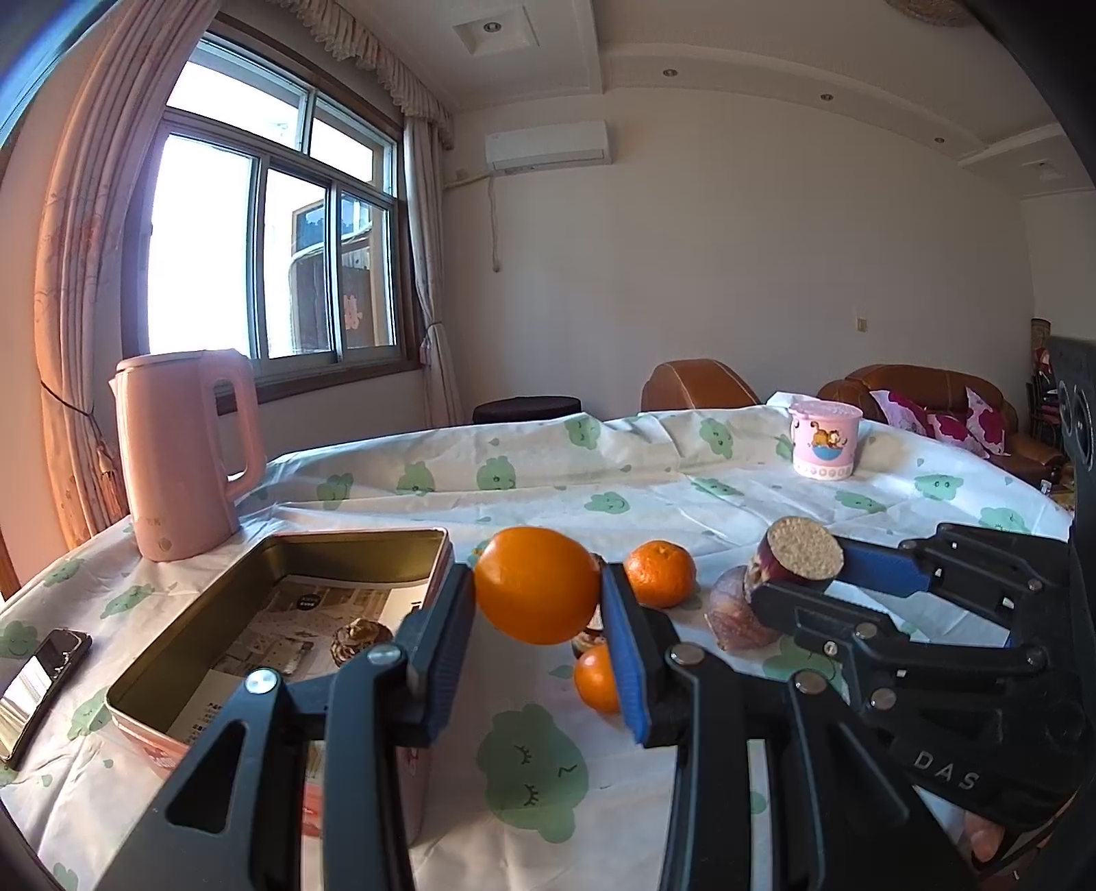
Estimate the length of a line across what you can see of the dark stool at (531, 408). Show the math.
Real span ~ 57.1 cm
Opposite edges: (473, 412), (581, 405)
Apparent span = sqrt((581 - 473)**2 + (412 - 405)**2) = 108 px
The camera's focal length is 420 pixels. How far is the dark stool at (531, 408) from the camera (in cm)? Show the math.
Depth = focal length * real span / apparent span = 420 * 57.1 / 108 = 222.1 cm
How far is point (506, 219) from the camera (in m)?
2.346
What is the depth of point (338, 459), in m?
0.466
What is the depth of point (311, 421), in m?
1.487
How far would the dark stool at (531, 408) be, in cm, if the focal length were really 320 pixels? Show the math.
Depth = focal length * real span / apparent span = 320 * 57.1 / 108 = 169.2 cm
